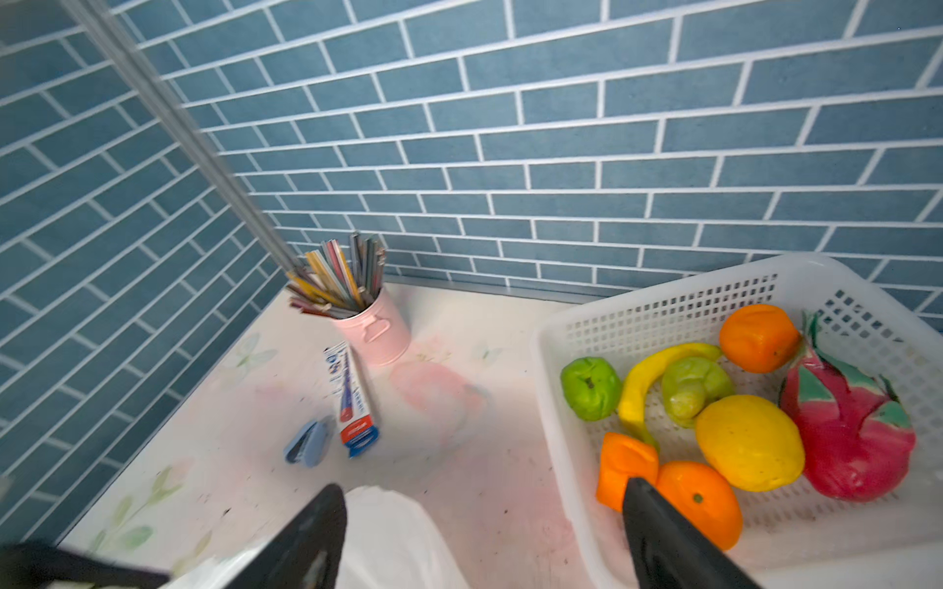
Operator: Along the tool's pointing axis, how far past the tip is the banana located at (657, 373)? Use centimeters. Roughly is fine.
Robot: 27 cm
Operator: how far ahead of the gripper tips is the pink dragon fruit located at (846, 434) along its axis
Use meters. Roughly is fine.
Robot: 0.15 m
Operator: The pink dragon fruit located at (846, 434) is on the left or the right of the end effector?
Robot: right
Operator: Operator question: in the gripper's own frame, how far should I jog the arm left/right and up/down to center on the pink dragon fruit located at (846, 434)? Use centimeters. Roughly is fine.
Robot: right 32 cm, then down 13 cm
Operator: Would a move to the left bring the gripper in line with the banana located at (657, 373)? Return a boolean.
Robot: false
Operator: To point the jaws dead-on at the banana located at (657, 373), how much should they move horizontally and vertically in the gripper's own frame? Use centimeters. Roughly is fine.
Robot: right 22 cm, then down 17 cm
